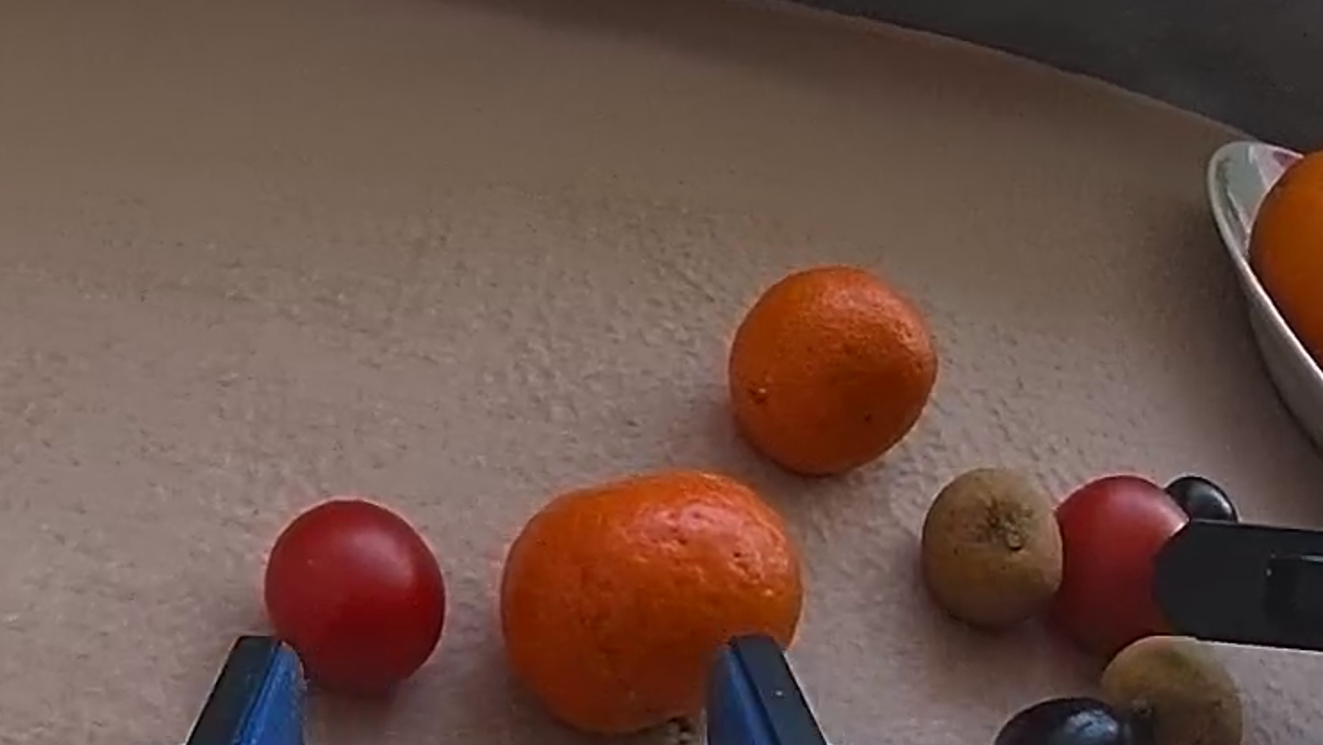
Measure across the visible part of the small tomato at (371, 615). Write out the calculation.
Physical size ≈ 2.5 cm
Opposite edges: (295, 517), (415, 670)
Size in pixels = √((415 − 295)² + (670 − 517)²) = 194 px
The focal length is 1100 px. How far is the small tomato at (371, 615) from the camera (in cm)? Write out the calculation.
Distance = focal length × physical size / size in pixels = 1100 × 2.5 / 194 = 14.2 cm
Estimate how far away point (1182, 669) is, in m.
0.149
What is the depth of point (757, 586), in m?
0.133
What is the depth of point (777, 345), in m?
0.179
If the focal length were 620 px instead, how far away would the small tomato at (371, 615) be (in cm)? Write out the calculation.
Distance = focal length × physical size / size in pixels = 620 × 2.5 / 194 = 8.0 cm
